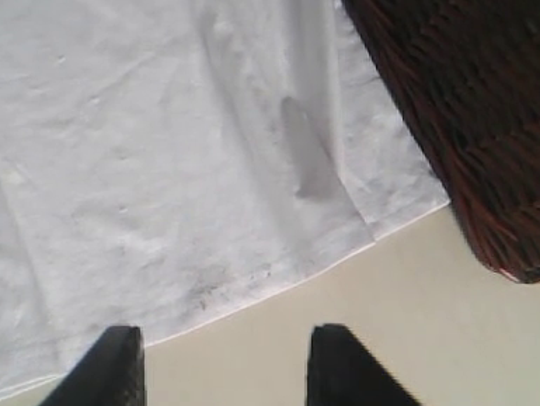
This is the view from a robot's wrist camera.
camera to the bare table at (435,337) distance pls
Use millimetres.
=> About 461 mm.
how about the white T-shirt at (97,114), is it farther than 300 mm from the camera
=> Yes.
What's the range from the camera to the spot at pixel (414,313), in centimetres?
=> About 46.1 cm.
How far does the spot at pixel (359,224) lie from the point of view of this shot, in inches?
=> About 18.2 in.
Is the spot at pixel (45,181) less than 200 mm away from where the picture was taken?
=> No.
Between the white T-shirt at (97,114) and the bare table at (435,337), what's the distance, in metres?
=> About 0.261 m.
